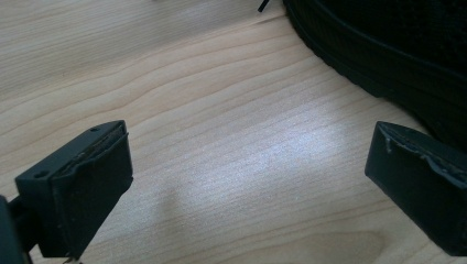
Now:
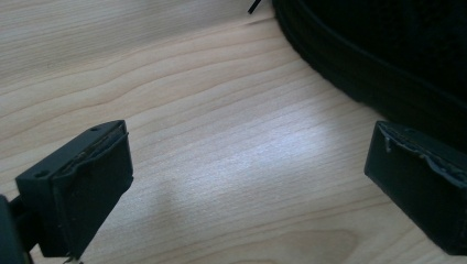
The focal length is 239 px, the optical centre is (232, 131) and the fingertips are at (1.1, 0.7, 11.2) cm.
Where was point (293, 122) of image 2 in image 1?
[310, 120]
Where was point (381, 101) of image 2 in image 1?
[403, 95]
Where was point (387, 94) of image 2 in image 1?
[410, 86]
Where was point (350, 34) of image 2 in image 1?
[369, 25]
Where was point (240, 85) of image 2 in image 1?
[254, 84]
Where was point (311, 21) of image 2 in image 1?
[325, 15]
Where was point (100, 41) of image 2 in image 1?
[113, 47]
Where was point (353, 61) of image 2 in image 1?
[372, 53]
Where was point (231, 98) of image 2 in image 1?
[245, 98]
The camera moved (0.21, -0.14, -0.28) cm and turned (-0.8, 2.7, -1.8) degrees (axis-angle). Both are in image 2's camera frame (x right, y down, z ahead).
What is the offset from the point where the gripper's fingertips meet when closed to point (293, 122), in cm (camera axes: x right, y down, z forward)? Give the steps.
Same point in image 1: (310, 120)
Lens distortion: small
Without the rotation = (310, 120) rotated by (0.8, -2.7, 1.8) degrees = (298, 119)
Shift in x = 298 - 293 = 5 px, too small to triangulate
Depth by eye: about 13.4 cm
Right of the camera = (x - centre x) * depth / focal length = (293 - 232) * 13.4 / 239 = 3.4 cm
Down from the camera = (y - centre y) * depth / focal length = (122 - 131) * 13.4 / 239 = -0.5 cm
Offset = (right, down, depth) - fingertips = (3.4, -0.5, 13.4) - (1.1, 0.7, 11.2) = (2.3, -1.2, 2.2) cm
Between the fingers? no
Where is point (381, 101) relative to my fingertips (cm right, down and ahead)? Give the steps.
Same point in image 1: (403, 95)
Lens distortion: small
Without the rotation = (403, 95) rotated by (0.8, -2.7, 1.8) degrees = (388, 98)
Shift in x = 388 - 381 = 7 px, too small to triangulate
Depth by eye: about 13.1 cm
Right of the camera = (x - centre x) * depth / focal length = (381 - 232) * 13.1 / 239 = 8.2 cm
Down from the camera = (y - centre y) * depth / focal length = (101 - 131) * 13.1 / 239 = -1.6 cm
Offset = (right, down, depth) - fingertips = (8.2, -1.6, 13.1) - (1.1, 0.7, 11.2) = (7.1, -2.3, 1.9) cm
Between the fingers? no
